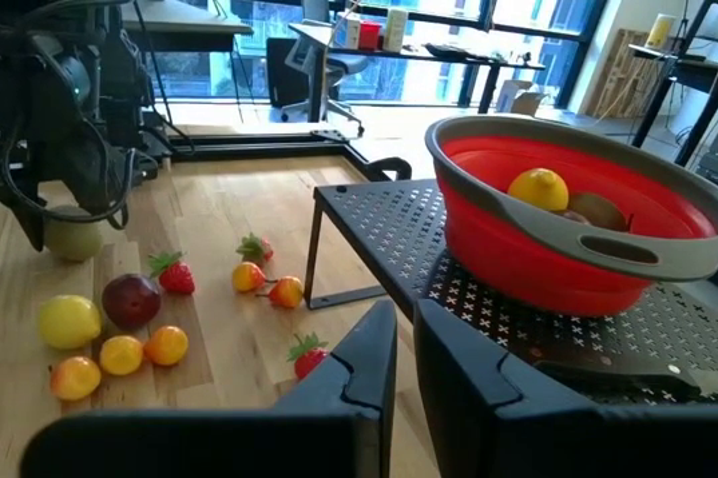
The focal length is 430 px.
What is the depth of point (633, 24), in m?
4.288
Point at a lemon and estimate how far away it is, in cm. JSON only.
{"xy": [68, 314], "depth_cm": 34.3}
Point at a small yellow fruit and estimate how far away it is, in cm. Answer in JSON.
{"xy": [122, 353], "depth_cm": 33.5}
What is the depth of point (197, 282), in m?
0.455
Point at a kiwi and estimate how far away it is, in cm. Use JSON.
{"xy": [71, 239], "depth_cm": 43.6}
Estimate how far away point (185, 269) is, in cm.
43.5
